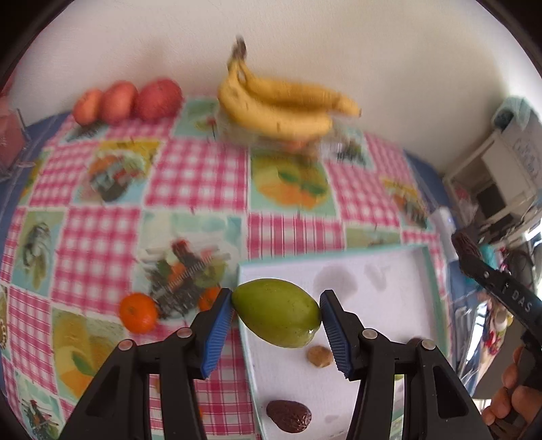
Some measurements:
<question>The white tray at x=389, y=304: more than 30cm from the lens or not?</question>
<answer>no</answer>
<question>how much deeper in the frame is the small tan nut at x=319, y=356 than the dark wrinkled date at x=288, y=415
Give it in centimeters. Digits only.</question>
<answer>3.9</answer>
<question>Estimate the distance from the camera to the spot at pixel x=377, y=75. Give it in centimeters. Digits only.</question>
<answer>26.8</answer>
